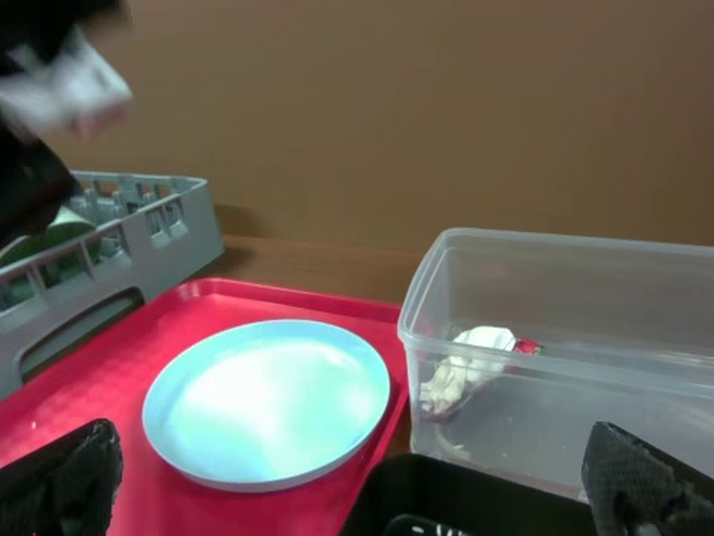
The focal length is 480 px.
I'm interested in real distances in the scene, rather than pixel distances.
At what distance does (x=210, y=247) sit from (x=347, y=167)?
20.8 cm

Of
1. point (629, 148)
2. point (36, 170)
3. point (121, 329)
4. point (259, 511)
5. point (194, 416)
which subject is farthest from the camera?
point (629, 148)

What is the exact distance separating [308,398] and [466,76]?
15.24 inches

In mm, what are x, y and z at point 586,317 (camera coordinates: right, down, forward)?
(198, 43, 417)

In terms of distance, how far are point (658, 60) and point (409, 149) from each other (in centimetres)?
26.8

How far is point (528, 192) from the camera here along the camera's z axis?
0.57 m

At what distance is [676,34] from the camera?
46.2cm

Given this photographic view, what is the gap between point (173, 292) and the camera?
529 millimetres

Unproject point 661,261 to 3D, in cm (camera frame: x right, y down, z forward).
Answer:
(23.8, -0.5, 37.7)

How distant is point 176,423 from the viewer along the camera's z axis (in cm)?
36.1

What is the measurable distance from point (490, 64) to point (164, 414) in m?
0.47

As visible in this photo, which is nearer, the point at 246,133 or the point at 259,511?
the point at 259,511

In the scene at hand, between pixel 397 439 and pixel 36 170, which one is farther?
pixel 397 439

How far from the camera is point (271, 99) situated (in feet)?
2.04

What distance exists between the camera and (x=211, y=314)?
1.658 ft

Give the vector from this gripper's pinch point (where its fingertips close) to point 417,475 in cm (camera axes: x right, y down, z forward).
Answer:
(3.6, 8.5, 18.4)

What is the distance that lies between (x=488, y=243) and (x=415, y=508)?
220 mm

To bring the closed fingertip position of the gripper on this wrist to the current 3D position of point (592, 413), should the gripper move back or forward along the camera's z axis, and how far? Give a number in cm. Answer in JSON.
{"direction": "forward", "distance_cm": 16.4}

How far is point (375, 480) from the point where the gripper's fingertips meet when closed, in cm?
19.5

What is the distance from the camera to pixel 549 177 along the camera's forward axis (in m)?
0.56

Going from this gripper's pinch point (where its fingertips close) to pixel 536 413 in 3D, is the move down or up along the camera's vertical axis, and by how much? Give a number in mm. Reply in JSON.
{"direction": "down", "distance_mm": 47}

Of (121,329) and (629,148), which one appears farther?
(629,148)

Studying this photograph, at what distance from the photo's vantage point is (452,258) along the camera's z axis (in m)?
0.41

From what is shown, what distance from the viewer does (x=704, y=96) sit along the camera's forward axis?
47.6 centimetres

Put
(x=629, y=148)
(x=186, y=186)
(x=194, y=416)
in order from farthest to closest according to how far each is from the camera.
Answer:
(x=186, y=186) > (x=629, y=148) > (x=194, y=416)

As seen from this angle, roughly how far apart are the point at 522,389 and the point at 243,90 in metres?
0.53

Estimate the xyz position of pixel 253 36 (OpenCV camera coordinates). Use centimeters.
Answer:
(-12.8, -28.7, 59.4)
